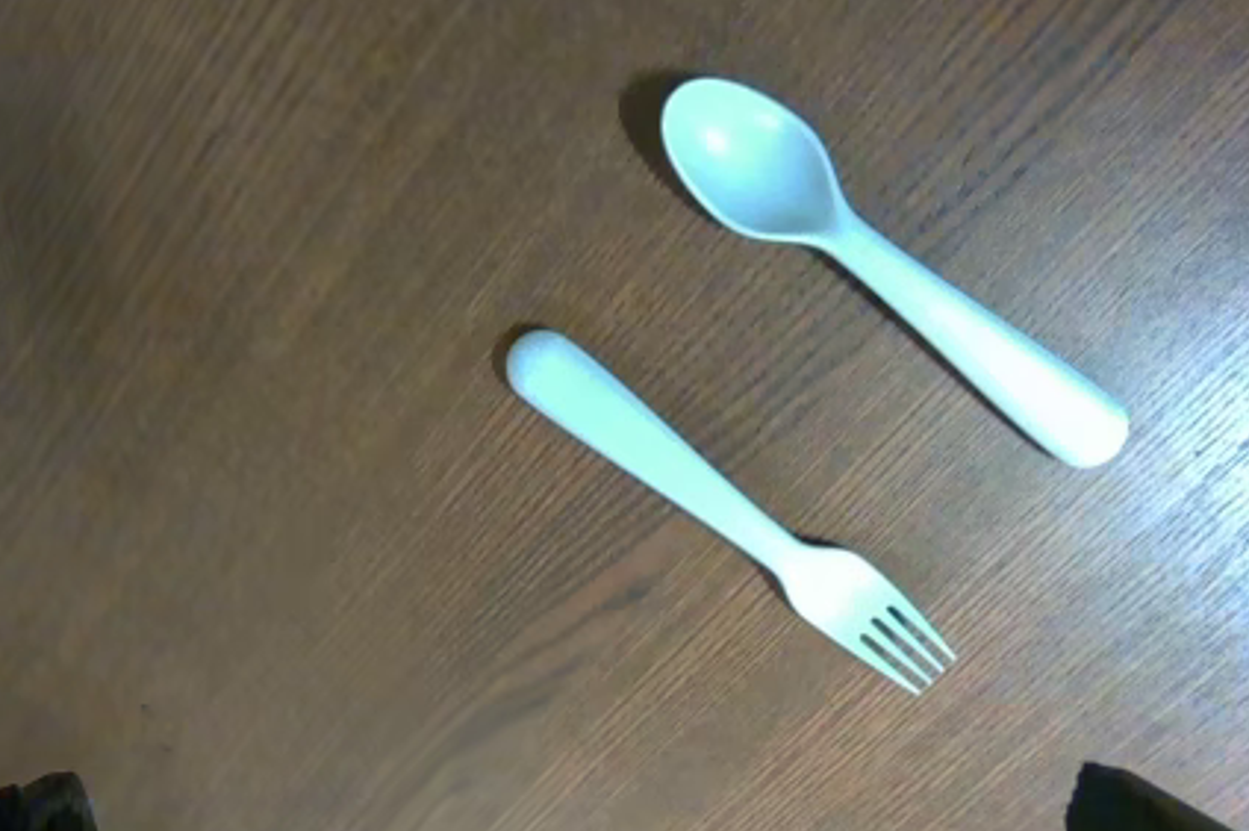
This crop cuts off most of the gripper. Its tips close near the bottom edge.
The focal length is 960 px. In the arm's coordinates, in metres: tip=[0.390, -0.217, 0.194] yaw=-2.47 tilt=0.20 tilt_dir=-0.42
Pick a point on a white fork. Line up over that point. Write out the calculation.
White fork: at (838, 587)
Where the gripper would land: (624, 434)
Error right in the picture ≈ 0.066 m
Error up in the picture ≈ -0.047 m
Picture right, in the arm's axes = (cos(yaw), sin(yaw)) = (cos(-2.47), sin(-2.47)) = (-0.783, -0.622)
Picture up, in the arm's axes = (-sin(yaw), cos(yaw)) = (0.622, -0.783)
Move = error right · picture right + error up · picture up = 0.066 · (-0.783, -0.622) + (-0.047) · (0.622, -0.783) = (-0.081, -0.004) m
Target = tip + move = (0.390, -0.217) + (-0.081, -0.004) = (0.309, -0.221) m
Length of the move = √((-0.081)² + (-0.004)²) = 0.081 m
Lined up already (within 0.02 m)? 0.081 ≥ 0.02, so no
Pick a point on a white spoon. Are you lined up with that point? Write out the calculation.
White spoon: at (746, 151)
Where the gripper would land: (624, 434)
Error right in the picture ≈ 0.032 m
Error up in the picture ≈ 0.079 m
Picture right, in the arm's axes = (cos(yaw), sin(yaw)) = (cos(-2.47), sin(-2.47)) = (-0.783, -0.622)
Picture up, in the arm's axes = (-sin(yaw), cos(yaw)) = (0.622, -0.783)
Move = error right · picture right + error up · picture up = 0.032 · (-0.783, -0.622) + 0.079 · (0.622, -0.783) = (0.024, -0.082) m
Target = tip + move = (0.390, -0.217) + (0.024, -0.082) = (0.414, -0.299) m
Length of the move = √(0.024² + (-0.082)²) = 0.085 m
Lined up (within 0.02 m)? 0.085 ≥ 0.02, so no
